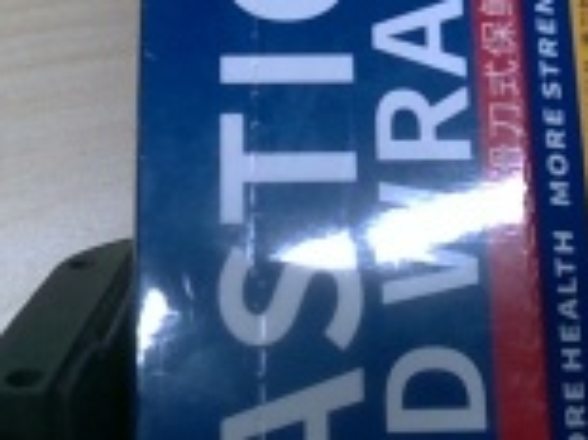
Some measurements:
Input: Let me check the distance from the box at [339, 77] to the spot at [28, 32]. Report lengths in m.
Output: 0.072
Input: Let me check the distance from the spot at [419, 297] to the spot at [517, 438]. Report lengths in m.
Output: 0.016
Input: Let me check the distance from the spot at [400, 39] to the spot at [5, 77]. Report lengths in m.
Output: 0.075
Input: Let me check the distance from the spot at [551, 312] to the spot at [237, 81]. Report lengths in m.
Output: 0.038
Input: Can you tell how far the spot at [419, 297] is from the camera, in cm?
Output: 7.9
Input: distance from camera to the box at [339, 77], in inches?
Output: 3.3
